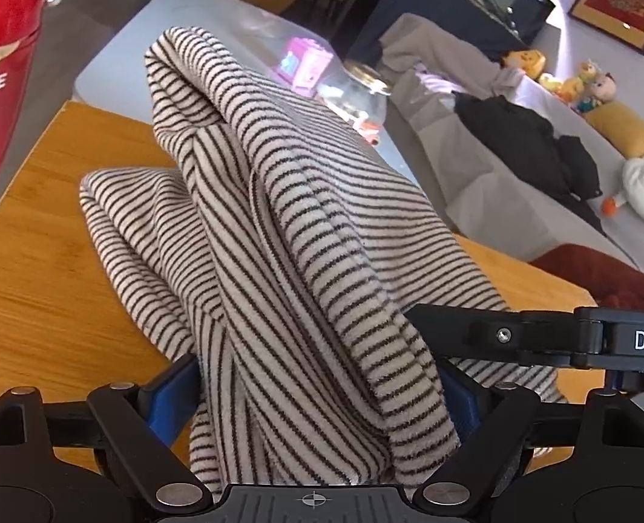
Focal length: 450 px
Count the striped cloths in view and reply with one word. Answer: One
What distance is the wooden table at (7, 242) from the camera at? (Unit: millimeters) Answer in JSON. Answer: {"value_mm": 161}
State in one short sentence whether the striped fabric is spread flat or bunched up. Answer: The striped fabric is bunched up.
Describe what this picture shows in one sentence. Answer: A black gripper is at a striped cloth on a wooden table, with a grey sofa holding dark clothing and plush toys in the background.
